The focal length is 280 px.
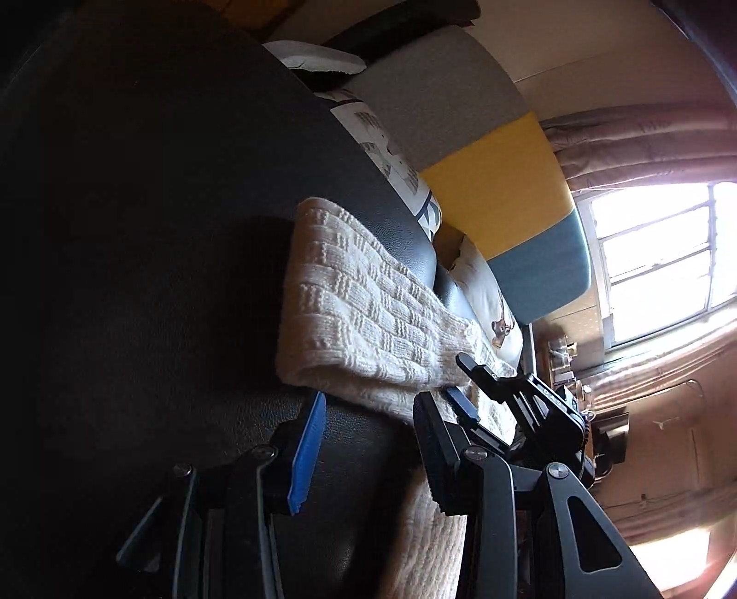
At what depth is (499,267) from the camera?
92.6 centimetres

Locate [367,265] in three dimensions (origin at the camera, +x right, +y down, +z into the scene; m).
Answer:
(0.000, -0.044, 0.215)

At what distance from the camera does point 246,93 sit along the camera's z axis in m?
0.196

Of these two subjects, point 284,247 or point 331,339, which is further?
point 284,247

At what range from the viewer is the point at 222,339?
0.142 m

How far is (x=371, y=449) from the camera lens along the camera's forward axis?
20.3 cm

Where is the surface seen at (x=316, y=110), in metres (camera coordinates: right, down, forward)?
(-0.066, -0.273, 0.283)

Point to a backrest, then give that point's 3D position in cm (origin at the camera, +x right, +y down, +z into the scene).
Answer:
[488, 184], at (38.1, -43.4, 75.5)

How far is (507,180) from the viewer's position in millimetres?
733

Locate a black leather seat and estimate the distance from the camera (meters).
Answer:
(161, 277), 0.121 meters

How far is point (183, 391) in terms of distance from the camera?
0.117m

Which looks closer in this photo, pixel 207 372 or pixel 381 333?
pixel 207 372

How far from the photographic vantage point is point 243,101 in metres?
0.192

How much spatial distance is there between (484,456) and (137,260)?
0.587ft

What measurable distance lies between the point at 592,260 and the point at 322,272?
1.507 metres

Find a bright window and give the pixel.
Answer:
(663,258)

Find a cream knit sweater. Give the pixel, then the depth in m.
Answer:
(364, 314), 0.200 m

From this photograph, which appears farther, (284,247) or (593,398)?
(593,398)

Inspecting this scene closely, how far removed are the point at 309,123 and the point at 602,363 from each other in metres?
2.065

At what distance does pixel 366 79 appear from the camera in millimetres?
608
